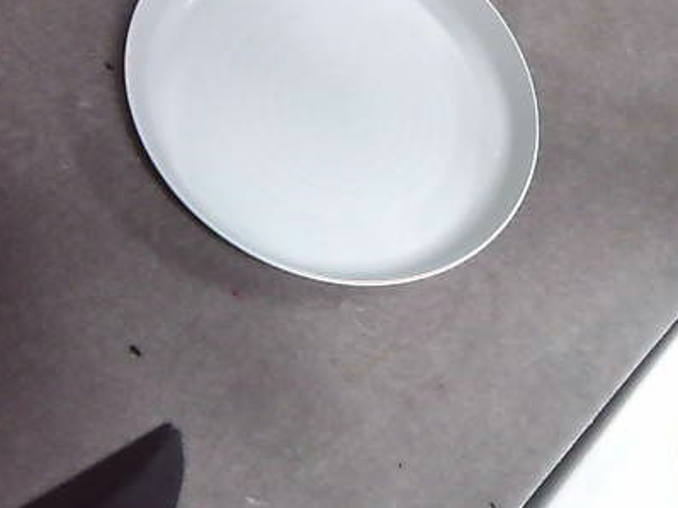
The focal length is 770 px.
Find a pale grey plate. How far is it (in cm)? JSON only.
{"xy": [330, 94], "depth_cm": 35.8}
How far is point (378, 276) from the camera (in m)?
0.331
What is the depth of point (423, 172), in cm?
36.2
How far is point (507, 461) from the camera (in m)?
0.334
